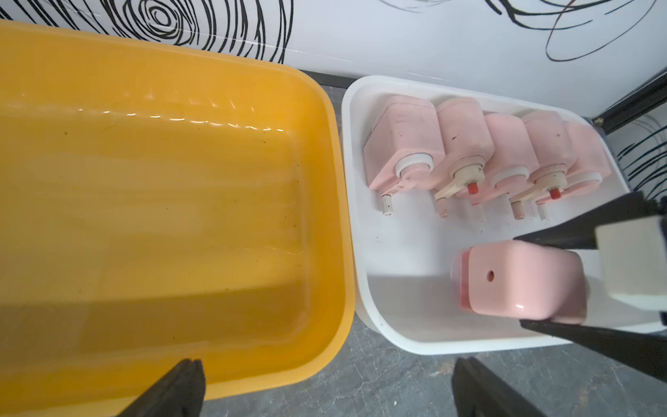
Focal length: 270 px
Camera-to-pink sharpener at (523, 280) range, in millimeters? No need to be exact.
Answer: about 193 millimeters
Please compute the straight-line distance between the yellow box at (130, 190) and the pink sharpener at (523, 280). In millimeters, please. No need to be exact.
Answer: about 329 millimeters
hey which is further back, the yellow box at (130, 190) or the white box at (444, 342)
Answer: the yellow box
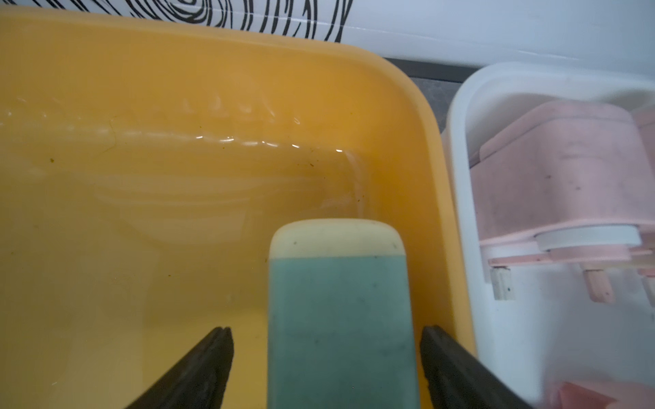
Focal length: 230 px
Camera-to-point (215, 54) range, in millimeters? No need to be exact.
Answer: about 120 millimeters
Please compute the straight-line distance between point (160, 129) and the mint green pencil sharpener at (340, 319). In millimeters, please. No need to be exact.
Answer: about 172 millimeters
hey which is further back, point (260, 109) or the mint green pencil sharpener at (340, 319)
Answer: point (260, 109)
